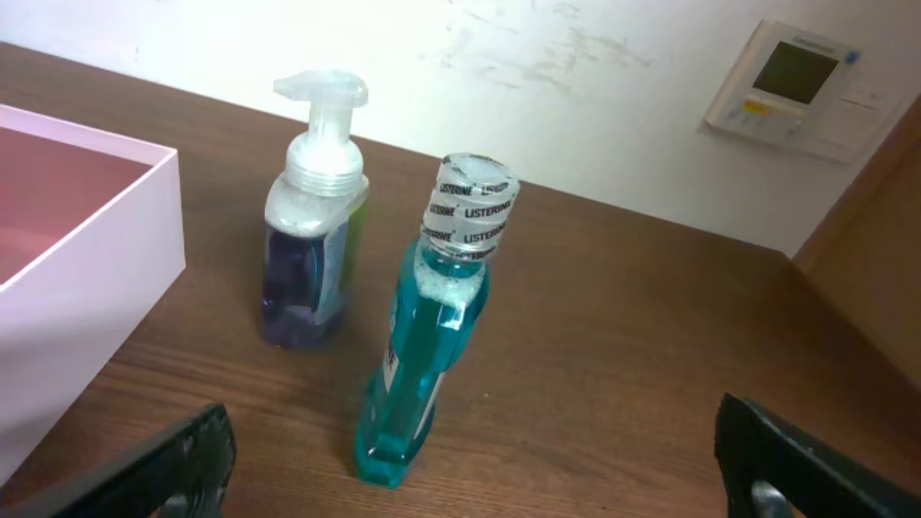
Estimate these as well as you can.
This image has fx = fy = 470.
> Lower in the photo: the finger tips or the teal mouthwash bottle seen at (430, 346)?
The finger tips
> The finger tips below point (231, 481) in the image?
No
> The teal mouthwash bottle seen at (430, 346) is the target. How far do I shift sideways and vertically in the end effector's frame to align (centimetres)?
Left by 1.1 centimetres and down by 4.1 centimetres
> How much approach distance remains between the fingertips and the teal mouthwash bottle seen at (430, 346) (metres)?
0.086 metres
